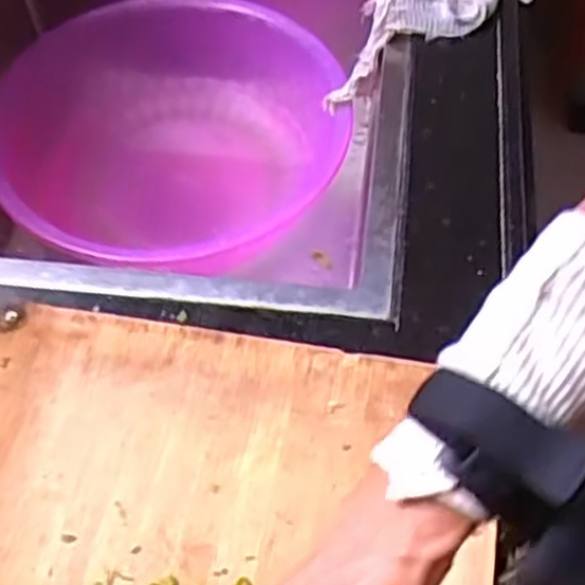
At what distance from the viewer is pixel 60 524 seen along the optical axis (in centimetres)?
46.6

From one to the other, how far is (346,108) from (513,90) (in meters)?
0.18

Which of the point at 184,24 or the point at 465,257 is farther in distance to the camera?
the point at 184,24

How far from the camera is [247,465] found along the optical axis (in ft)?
1.59

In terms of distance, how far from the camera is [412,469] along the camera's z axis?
30.3cm

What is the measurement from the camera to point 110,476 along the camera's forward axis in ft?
1.58

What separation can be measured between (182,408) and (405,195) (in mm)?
233

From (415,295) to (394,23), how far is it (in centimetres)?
28.0

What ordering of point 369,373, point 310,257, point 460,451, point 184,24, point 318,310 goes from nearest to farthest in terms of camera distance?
point 460,451
point 369,373
point 318,310
point 310,257
point 184,24

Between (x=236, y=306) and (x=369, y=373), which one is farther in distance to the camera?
(x=236, y=306)

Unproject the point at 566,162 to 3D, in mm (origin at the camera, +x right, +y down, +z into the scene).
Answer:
(585, -277, 1739)

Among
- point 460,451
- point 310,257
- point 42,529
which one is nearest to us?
point 460,451

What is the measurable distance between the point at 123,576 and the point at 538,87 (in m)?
1.39

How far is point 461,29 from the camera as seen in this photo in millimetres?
724

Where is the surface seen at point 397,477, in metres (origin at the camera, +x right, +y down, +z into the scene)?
(0.038, 0.067, 0.304)

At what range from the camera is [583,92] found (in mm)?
1602

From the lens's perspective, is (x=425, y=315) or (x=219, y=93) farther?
(x=219, y=93)

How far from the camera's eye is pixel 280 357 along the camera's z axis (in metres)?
0.52

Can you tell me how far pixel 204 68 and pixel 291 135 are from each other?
13.7 centimetres

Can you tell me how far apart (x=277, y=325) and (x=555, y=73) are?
1.22 m

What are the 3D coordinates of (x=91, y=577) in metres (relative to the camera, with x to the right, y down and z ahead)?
(-0.106, 0.150, 0.450)

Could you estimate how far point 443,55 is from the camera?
28.52 inches

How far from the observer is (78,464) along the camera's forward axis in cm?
48.6
